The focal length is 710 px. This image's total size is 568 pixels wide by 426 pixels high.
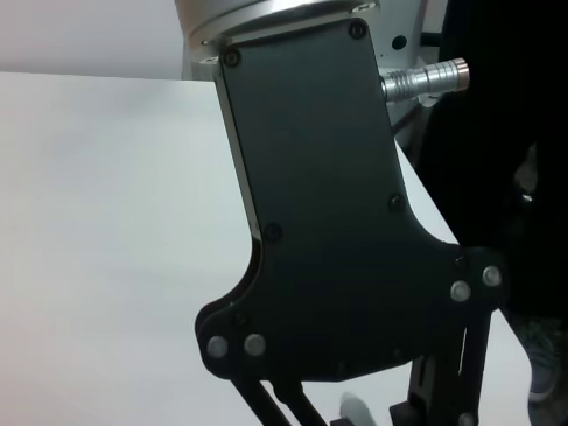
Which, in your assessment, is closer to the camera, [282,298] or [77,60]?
[282,298]

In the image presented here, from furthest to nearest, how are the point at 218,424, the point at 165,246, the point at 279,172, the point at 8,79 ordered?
the point at 8,79 > the point at 165,246 > the point at 218,424 > the point at 279,172

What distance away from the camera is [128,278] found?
1.568ft

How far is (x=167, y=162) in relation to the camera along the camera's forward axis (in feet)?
1.99

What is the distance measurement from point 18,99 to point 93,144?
4.16 inches

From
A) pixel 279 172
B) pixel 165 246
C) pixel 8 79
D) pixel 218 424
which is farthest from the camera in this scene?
pixel 8 79

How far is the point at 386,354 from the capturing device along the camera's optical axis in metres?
0.18

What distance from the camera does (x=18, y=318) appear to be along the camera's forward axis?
0.43 m

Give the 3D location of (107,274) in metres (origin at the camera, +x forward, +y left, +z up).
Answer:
(0.478, 0.120, -0.042)

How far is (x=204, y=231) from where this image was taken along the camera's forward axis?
0.53 m

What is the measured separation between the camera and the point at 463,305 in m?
0.18

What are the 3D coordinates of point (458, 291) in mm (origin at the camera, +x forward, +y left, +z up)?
(177, -43, -19)

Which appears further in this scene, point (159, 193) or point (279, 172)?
point (159, 193)

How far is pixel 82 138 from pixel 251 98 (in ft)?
1.60

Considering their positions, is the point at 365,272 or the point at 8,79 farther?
the point at 8,79

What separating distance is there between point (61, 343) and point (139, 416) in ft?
0.23

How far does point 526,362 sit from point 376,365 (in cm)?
32.7

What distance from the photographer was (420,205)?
61.0 cm

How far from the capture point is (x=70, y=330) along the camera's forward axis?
43.0 cm

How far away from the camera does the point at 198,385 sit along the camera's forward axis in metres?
0.41

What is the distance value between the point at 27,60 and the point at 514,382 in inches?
21.33

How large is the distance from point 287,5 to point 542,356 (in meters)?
1.42

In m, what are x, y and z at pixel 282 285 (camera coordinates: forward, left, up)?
(0.171, 0.000, -0.017)
